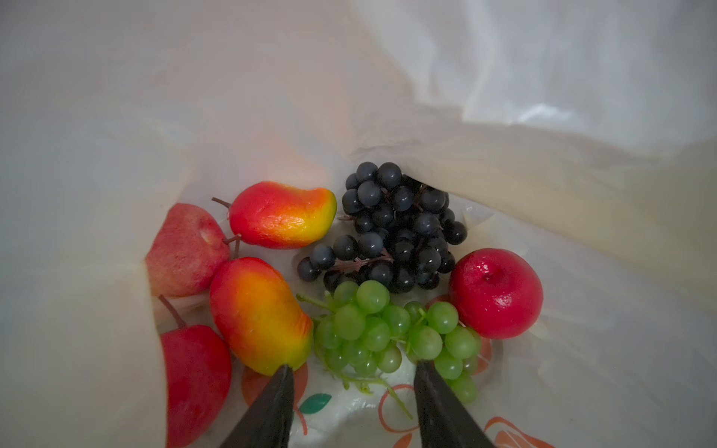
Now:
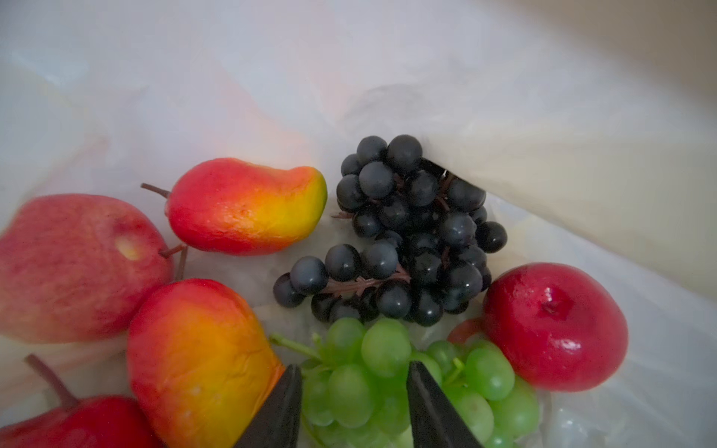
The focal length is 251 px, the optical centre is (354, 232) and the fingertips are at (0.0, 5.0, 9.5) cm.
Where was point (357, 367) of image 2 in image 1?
[353, 305]
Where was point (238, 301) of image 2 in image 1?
[276, 271]
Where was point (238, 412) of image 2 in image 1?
[280, 332]
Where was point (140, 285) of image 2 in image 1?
[215, 260]
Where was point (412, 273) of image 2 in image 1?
[394, 256]
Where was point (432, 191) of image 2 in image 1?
[409, 199]
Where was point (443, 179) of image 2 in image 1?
[418, 190]
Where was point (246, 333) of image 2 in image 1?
[282, 289]
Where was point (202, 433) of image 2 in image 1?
[260, 342]
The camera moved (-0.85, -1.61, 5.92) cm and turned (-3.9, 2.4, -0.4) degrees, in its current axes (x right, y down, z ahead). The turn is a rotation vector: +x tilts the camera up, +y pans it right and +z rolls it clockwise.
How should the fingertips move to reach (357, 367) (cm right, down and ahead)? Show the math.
Same point in image 1: (353, 305)
Lens distortion: small
Corrected for the turn = (353, 305) rotated by (3.9, -2.4, 0.4) degrees = (342, 287)
Disparity in y = 287 − 367 = -80 px
Pixels from centre = 287 − 232 = 55 px
Depth = (focal length × move down − pixels from centre × move ahead) / disparity = (251 × (-1.61) − 55 × 5.92) / (-80) = (-404.11 − 325.6) / (-80) = -729.71 / (-80) = 9.1 cm
Right of the camera ≈ 0.1 cm
Down from the camera ≈ 4.5 cm
Offset = (right, down, depth) − fingertips = (0.1, 4.5, 9.1) − (0.0, 5.0, 9.5) = (0.1, -0.5, -0.4) cm
Would closing now pinch that exact spot? yes
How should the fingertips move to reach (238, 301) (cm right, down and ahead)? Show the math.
Same point in image 1: (276, 271)
Lens distortion: small
Corrected for the turn = (276, 271) rotated by (3.9, -2.4, 0.4) degrees = (265, 253)
Disparity in y = 253 − 301 = -48 px
Pixels from centre = 253 − 232 = 21 px
Depth = (focal length × move down − pixels from centre × move ahead) / disparity = (251 × (-1.61) − 21 × 5.92) / (-48) = (-404.11 − 124.32) / (-48) = -528.43 / (-48) = 11.0 cm
Right of the camera ≈ -5.1 cm
Down from the camera ≈ 2.8 cm
Offset = (right, down, depth) − fingertips = (-5.1, 2.8, 11.0) − (0.0, 5.0, 9.5) = (-5.1, -2.2, 1.5) cm
Would closing now pinch that exact spot? no
